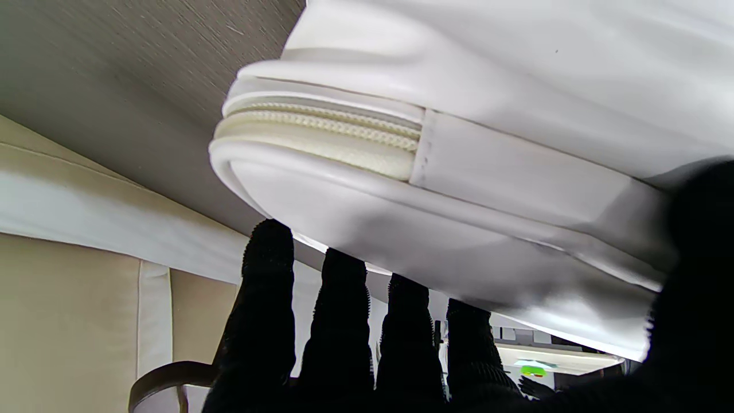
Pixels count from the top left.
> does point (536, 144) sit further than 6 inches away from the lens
no
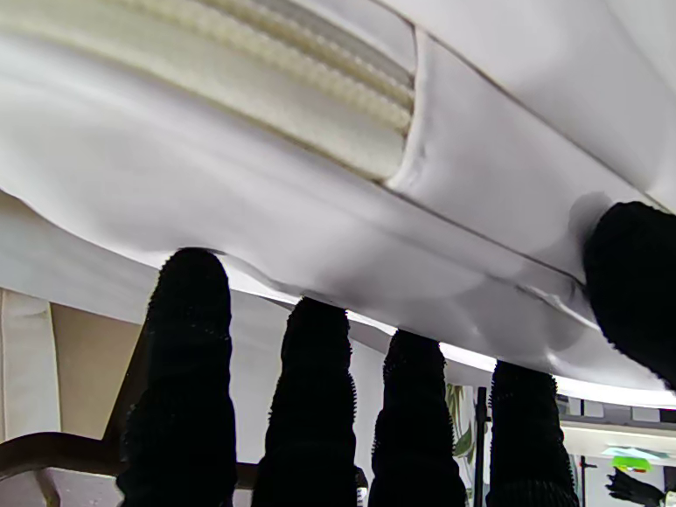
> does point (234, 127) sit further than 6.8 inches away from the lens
no
